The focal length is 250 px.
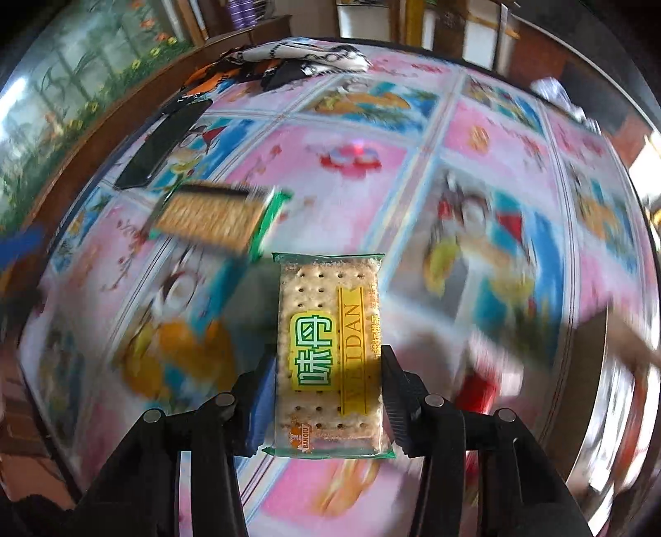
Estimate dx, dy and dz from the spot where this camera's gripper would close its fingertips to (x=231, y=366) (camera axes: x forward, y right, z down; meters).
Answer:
(0.001, -0.054, 0.009)

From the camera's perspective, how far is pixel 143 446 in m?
0.047

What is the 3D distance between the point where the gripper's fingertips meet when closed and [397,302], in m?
0.046

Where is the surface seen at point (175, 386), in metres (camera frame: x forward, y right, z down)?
(0.128, -0.093, 0.063)

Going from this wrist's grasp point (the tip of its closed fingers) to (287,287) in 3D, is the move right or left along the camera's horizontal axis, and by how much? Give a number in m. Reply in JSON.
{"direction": "left", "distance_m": 0.019}

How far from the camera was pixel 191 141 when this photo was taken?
0.225m

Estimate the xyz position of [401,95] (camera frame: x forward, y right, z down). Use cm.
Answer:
(22.0, 8.6, -21.6)

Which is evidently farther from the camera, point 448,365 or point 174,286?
point 174,286

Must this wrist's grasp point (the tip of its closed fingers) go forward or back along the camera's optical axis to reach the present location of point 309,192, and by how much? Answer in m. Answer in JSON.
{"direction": "forward", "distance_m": 0.040}

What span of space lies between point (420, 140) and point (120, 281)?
11.18 inches

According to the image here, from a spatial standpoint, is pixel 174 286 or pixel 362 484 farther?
pixel 174 286

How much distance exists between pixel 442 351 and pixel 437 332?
1.1cm

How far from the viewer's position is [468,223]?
0.148 metres

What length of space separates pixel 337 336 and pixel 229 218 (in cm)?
9.8

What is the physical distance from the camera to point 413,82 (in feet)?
0.773

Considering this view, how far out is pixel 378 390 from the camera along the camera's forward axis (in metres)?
0.097

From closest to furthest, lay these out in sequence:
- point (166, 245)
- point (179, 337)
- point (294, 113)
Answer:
point (179, 337) < point (166, 245) < point (294, 113)

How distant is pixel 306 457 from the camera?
8.1 centimetres

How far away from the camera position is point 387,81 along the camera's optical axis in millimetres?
237

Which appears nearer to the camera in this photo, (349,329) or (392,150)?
(349,329)

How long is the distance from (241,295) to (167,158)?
211 mm

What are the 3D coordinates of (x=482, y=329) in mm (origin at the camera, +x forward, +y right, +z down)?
(123, 88, 25)

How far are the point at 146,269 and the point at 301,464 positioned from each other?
17.5 centimetres

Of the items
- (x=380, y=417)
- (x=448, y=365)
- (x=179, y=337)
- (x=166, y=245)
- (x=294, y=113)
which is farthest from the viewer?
(x=294, y=113)

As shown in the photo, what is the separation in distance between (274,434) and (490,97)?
1.394 feet

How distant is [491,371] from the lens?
9.5 cm

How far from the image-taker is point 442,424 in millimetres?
61
